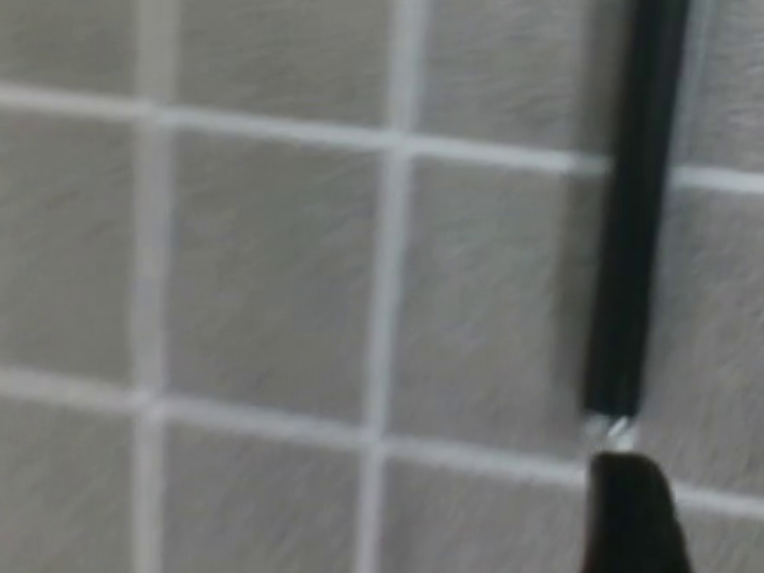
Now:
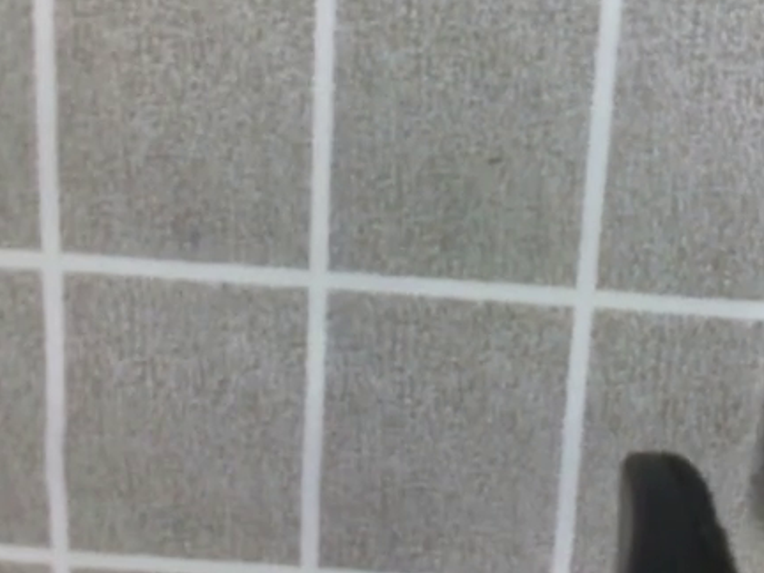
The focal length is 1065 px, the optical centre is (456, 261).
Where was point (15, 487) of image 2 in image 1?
[339, 364]
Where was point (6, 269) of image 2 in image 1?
[347, 149]
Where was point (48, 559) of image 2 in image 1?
[365, 437]
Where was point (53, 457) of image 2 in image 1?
[379, 337]
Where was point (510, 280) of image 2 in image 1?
out of view
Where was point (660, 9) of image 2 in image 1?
out of view
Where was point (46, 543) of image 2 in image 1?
[365, 421]
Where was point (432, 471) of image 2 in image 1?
out of view
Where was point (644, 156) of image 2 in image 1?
out of view
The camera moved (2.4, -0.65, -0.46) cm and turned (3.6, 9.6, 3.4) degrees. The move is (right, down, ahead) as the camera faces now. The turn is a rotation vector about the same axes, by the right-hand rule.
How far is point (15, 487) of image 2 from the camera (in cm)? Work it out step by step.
In image 1: (339, 364)
Lens distortion: small
With the camera's turn undone = (339, 364) rotated by (-3.6, -9.6, -3.4) degrees = (160, 449)
Parallax in x = 160 - 15 = 145 px
Pixels from centre = 160 - 456 = -296 px
Depth = (focal length * move right - pixels from centre * move ahead) / parallax = (1065 * 2.4 - (-296) * (-0.46)) / 145 = (2556 - 136.16) / 145 = 2419.84 / 145 = 16.7 cm
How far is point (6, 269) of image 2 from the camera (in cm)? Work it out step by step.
In image 1: (347, 149)
Lens distortion: small
With the camera's turn undone = (347, 149) rotated by (-3.6, -9.6, -3.4) degrees = (158, 226)
Parallax in x = 158 - 6 = 152 px
Pixels from centre = 158 - 456 = -298 px
Depth = (focal length * move right - pixels from centre * move ahead) / parallax = (1065 * 2.4 - (-298) * (-0.46)) / 152 = (2556 - 137.08) / 152 = 2418.92 / 152 = 15.9 cm
